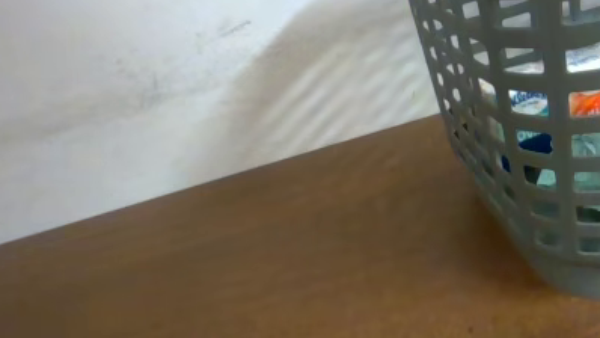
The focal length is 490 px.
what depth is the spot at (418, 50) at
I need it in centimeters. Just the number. 59.2
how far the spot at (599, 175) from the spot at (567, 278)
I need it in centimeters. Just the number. 8.1
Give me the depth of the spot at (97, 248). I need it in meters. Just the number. 0.570
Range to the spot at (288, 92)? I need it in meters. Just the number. 0.607
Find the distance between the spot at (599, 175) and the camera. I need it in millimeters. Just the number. 252
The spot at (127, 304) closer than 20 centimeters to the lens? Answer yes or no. no
